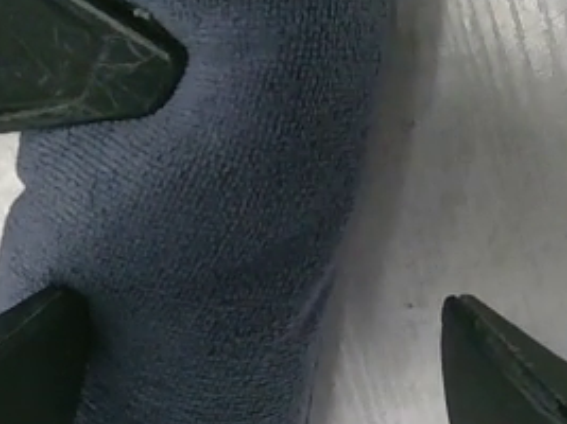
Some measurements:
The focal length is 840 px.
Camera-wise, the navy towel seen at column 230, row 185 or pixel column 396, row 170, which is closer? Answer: navy towel seen at column 230, row 185
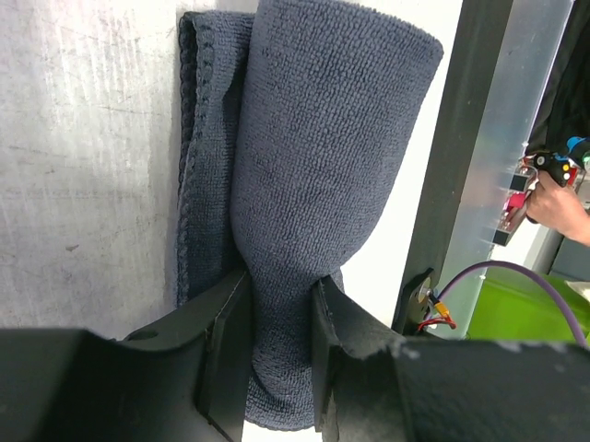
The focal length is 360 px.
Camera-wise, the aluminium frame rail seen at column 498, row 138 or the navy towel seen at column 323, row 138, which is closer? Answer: navy towel
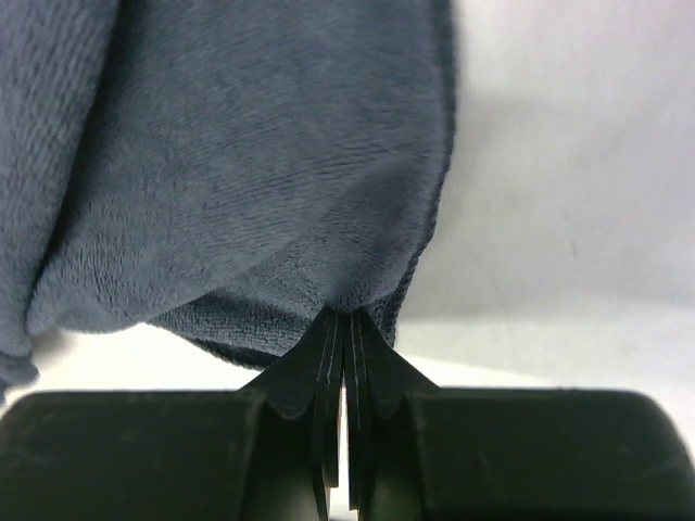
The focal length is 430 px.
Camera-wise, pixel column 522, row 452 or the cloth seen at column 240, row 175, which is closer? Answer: pixel column 522, row 452
